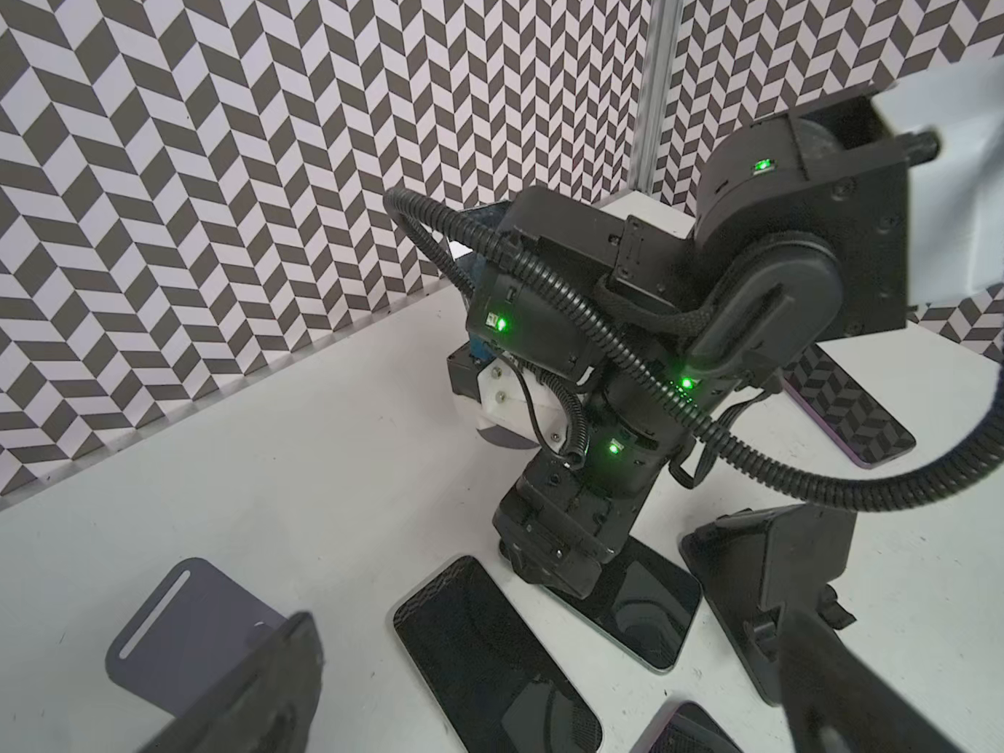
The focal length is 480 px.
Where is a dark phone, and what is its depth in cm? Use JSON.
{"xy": [640, 605], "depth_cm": 35.7}
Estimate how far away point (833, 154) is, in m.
0.159
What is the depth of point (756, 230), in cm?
16.1
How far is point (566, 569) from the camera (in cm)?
27.6
